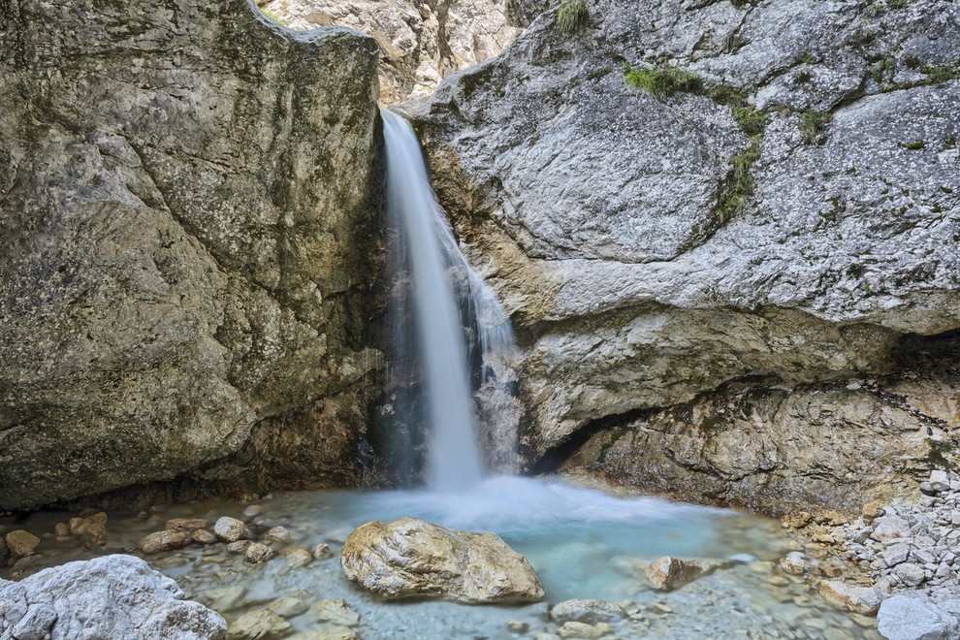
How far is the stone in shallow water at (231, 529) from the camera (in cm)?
457.4
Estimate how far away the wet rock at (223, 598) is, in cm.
362.7
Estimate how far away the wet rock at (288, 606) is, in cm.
353.1
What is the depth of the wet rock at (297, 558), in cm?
423.0
